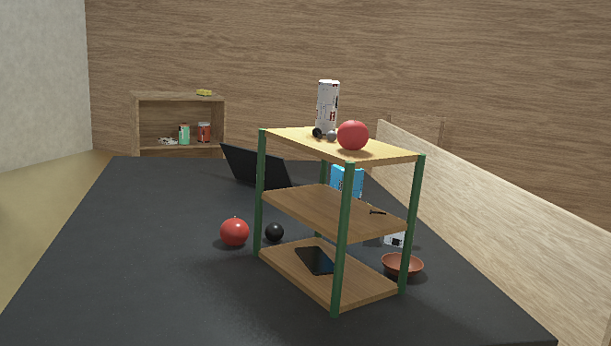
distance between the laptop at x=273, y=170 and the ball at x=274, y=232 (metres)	0.4
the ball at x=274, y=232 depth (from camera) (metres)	1.4
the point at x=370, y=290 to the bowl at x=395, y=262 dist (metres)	0.2
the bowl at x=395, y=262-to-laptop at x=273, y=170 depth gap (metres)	0.5
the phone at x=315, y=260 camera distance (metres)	1.3
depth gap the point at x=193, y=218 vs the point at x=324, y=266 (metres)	0.3
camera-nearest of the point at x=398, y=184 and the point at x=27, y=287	point at x=27, y=287
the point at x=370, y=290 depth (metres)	1.1
